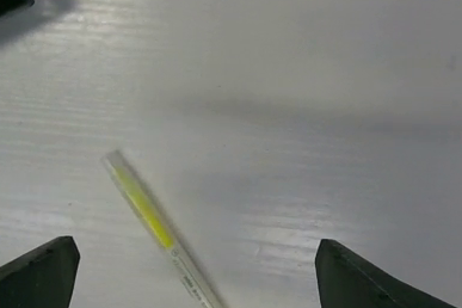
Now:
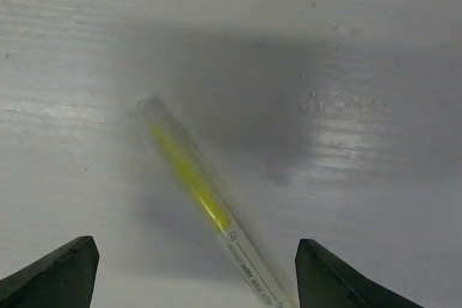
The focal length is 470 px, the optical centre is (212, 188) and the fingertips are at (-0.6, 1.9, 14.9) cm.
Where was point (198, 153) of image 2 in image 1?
[147, 189]
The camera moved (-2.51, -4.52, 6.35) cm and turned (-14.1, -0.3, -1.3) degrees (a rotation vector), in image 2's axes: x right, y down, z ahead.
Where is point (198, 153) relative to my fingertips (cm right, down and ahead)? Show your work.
Same point in image 1: (147, 189)
Lens distortion: small
Corrected for the turn = (147, 189) rotated by (14.1, 0.3, 1.3) degrees = (149, 70)
Shift in y = 70 - 153 = -83 px
Pixels from centre = 70 - 188 = -118 px
Depth = (focal length × move down - pixels from centre × move ahead) / shift = (470 × (-4.52) - (-118) × 6.35) / (-83) = (-2124.4 - (-749.3)) / (-83) = -1375.1 / (-83) = 16.6 cm
Right of the camera = (x - centre x) × depth / focal length = (198 - 212) × 16.6 / 470 = -0.5 cm
Down from the camera = (y - centre y) × depth / focal length = (153 - 188) × 16.6 / 470 = -1.2 cm
Offset = (right, down, depth) - fingertips = (-0.5, -1.2, 16.6) - (-0.6, 1.9, 14.9) = (0.1, -3.1, 1.7) cm
Between the fingers? no
